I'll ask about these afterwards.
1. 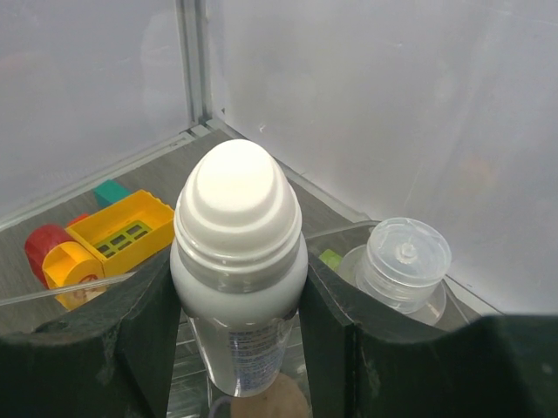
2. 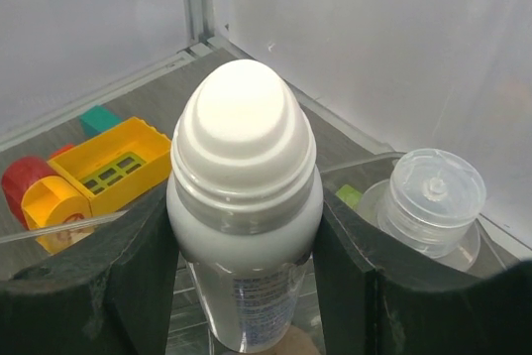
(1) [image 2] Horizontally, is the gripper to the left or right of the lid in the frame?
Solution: left
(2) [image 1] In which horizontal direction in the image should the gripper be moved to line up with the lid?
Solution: right
